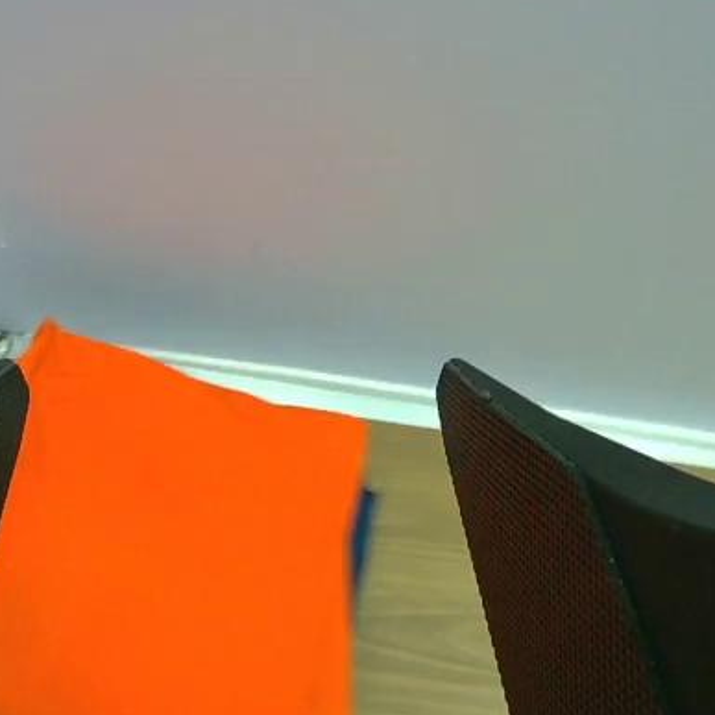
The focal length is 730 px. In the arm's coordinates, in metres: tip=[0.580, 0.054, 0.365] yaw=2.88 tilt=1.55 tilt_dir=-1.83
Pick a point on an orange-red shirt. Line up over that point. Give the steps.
Orange-red shirt: pixel (170, 555)
Spot straight below the gripper: (225, 654)
Error right in the image ≈ -0.031 m
Error up in the image ≈ 0.050 m
Image right, in the arm's axes = (cos(yaw), sin(yaw)) = (cos(2.88), sin(2.88)) = (-0.966, 0.259)
Image up, in the arm's axes = (-sin(yaw), cos(yaw)) = (-0.259, -0.966)
Move = error right · image right + error up · image up = -0.031 · (-0.966, 0.259) + 0.050 · (-0.259, -0.966) = (0.017, -0.056) m
Target = tip + move = (0.580, 0.054) + (0.017, -0.056) = (0.597, -0.002) m
Length of the move = √(0.017² + (-0.056)²) = 0.059 m
Lined up before the move (within 0.02 m)? 0.059 ≥ 0.02, so no
